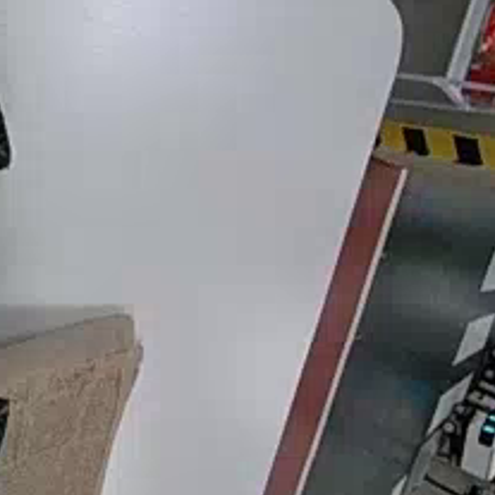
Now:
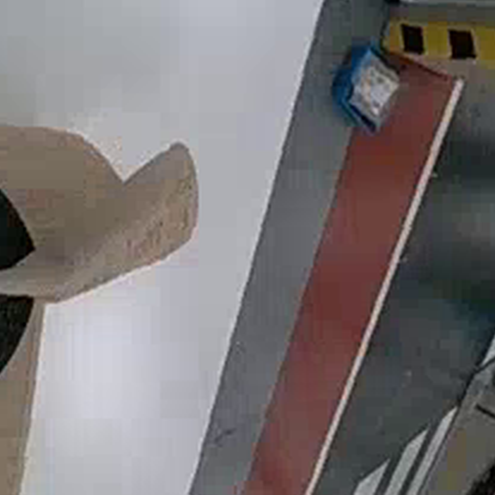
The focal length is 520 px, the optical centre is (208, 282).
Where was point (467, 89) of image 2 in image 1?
[411, 177]
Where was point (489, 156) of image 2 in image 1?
[429, 236]
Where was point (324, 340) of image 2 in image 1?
hidden
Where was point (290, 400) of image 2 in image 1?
hidden
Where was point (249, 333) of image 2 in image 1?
hidden
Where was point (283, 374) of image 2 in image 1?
hidden
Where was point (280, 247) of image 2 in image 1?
hidden
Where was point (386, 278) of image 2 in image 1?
[342, 355]
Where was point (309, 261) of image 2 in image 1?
hidden
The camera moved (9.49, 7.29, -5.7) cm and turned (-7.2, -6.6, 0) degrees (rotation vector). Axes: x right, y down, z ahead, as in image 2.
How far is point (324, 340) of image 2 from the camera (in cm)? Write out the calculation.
In image 1: hidden, so can't triangulate
Depth ≈ 297.9 cm
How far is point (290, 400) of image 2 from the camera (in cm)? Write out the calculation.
In image 1: hidden, so can't triangulate
Depth ≈ 304.5 cm
